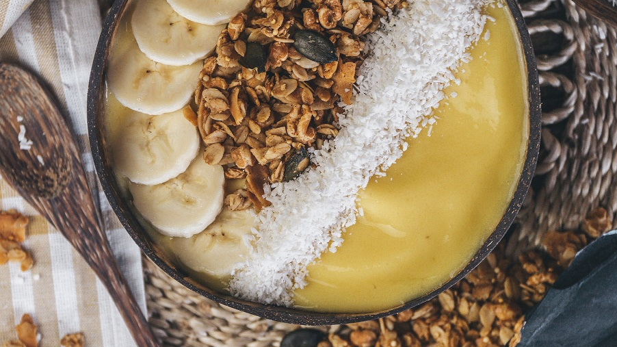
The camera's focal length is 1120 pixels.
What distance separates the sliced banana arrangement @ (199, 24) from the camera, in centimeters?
Approx. 33.8 centimeters.
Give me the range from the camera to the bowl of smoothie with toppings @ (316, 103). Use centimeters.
Approx. 33.9 centimeters.
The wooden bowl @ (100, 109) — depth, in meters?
Approx. 0.339 meters.
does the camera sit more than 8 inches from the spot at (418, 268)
Yes.
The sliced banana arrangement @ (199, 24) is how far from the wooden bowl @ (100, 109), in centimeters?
Approx. 4.0 centimeters.
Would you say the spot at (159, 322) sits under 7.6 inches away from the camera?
No.
